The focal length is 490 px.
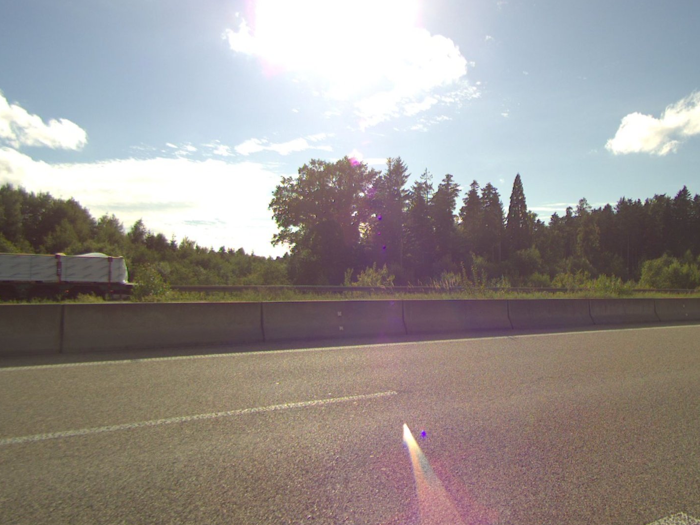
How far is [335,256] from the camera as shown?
244ft

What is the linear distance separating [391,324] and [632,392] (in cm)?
634

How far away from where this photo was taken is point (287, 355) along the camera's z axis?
8.50 m

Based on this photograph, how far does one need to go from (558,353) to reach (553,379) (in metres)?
2.52

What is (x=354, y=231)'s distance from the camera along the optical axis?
3136 inches

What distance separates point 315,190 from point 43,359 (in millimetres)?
66443

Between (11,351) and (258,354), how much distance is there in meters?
3.99

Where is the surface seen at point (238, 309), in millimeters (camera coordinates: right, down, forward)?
(-2282, 946, 10277)

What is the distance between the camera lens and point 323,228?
73303 mm

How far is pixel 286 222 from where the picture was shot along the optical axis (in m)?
71.5

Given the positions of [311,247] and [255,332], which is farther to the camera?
[311,247]

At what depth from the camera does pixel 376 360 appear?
7914 millimetres

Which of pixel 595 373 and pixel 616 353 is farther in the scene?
pixel 616 353

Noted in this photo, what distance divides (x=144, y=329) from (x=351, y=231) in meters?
68.0

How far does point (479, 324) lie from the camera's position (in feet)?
42.0

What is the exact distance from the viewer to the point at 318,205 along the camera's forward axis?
73.4 meters

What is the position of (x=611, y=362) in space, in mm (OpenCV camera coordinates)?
(4479, 1636, 7966)

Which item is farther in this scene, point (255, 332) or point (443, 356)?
point (255, 332)

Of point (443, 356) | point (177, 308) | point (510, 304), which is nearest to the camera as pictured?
point (443, 356)

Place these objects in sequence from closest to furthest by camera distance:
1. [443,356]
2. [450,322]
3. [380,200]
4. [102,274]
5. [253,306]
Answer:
[443,356], [253,306], [450,322], [102,274], [380,200]

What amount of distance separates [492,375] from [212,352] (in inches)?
185

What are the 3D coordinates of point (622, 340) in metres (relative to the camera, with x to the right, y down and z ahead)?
(6.34, 1.73, 10.83)

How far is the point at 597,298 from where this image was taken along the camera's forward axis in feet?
50.3
